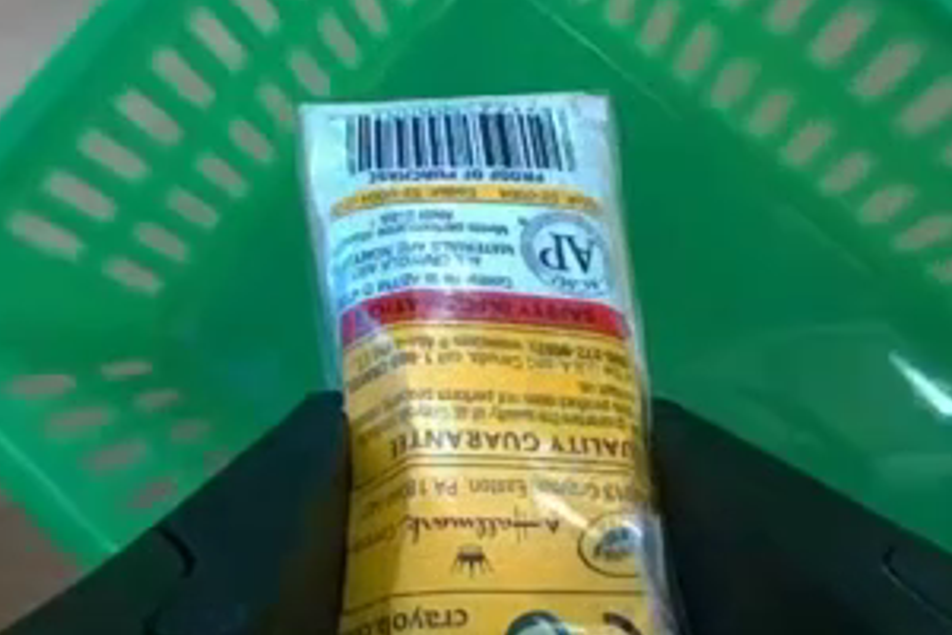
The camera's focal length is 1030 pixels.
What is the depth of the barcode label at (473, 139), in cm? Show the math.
Real span: about 2.4 cm
Opposite edges: (347, 139), (566, 139)
Apparent span = 566 - 347 = 219 px
Distance from the camera = focal length * real span / apparent span = 1030 * 2.4 / 219 = 11.3 cm
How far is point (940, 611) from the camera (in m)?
0.062
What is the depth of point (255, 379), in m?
0.174
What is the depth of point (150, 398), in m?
0.161
